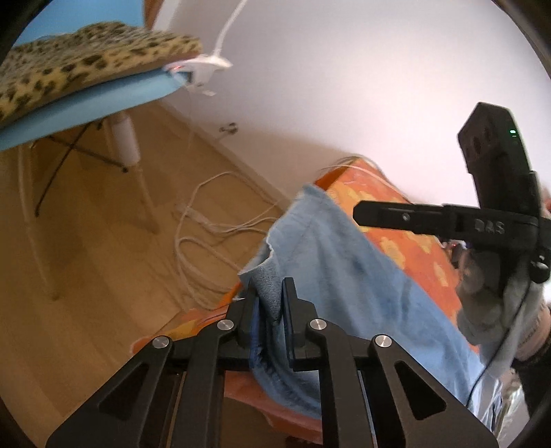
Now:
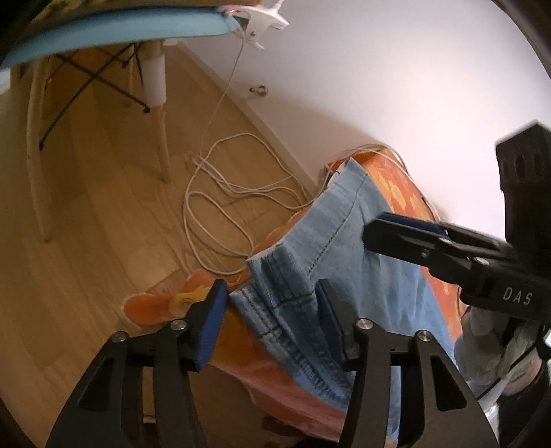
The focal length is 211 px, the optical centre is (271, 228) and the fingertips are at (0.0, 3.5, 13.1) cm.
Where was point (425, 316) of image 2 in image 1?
[415, 315]
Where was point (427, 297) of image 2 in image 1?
[415, 297]
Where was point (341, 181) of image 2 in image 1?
[299, 207]
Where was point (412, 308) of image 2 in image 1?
[396, 313]
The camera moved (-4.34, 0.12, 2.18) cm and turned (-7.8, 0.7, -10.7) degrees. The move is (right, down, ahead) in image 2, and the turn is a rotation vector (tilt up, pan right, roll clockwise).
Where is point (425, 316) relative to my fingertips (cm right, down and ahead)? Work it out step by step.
Match in image 1: (415, 315)
Lens distortion: too large to triangulate
Depth ≈ 21.7 cm
Right of the camera ≈ 21.3 cm
Down from the camera ≈ 12.1 cm
Offset = (right, down, depth) - fingertips = (21.3, 12.1, 21.7) - (0.0, 3.5, 13.1) = (21.3, 8.6, 8.6) cm
Between the fingers? no
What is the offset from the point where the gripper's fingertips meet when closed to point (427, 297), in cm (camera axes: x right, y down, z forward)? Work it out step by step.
Match in image 1: (415, 297)
Lens distortion: too large to triangulate
Depth ≈ 23.8 cm
Right of the camera ≈ 23.0 cm
Down from the camera ≈ 10.1 cm
Offset = (right, down, depth) - fingertips = (23.0, 10.1, 23.8) - (0.0, 3.5, 13.1) = (23.0, 6.6, 10.7) cm
Between the fingers? no
